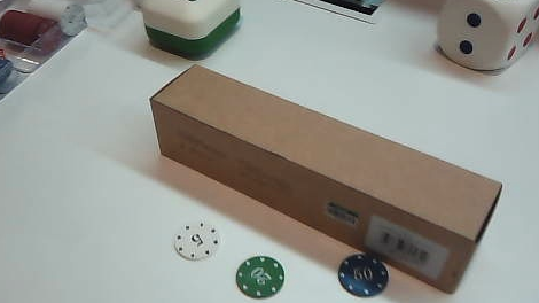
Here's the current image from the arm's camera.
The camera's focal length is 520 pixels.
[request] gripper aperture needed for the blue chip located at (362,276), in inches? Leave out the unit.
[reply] 1.5
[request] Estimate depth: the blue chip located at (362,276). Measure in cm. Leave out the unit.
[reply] 41.2
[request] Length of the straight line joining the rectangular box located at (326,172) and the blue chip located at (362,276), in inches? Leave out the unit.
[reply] 3.5
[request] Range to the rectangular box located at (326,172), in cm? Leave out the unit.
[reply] 39.7
